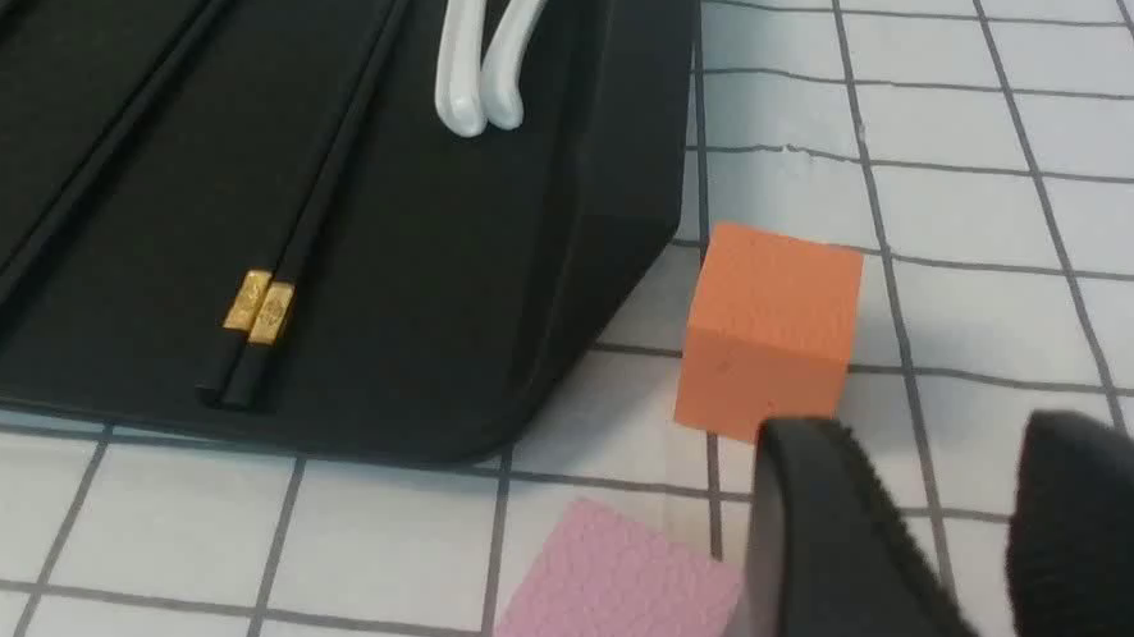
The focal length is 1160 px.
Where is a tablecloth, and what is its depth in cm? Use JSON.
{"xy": [1029, 63], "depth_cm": 39.2}
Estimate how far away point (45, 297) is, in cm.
33.1
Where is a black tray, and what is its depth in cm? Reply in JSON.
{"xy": [632, 129], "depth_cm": 32.8}
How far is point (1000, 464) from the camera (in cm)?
27.8
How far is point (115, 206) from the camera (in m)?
0.357
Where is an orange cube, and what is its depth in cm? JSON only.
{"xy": [769, 326], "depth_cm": 26.2}
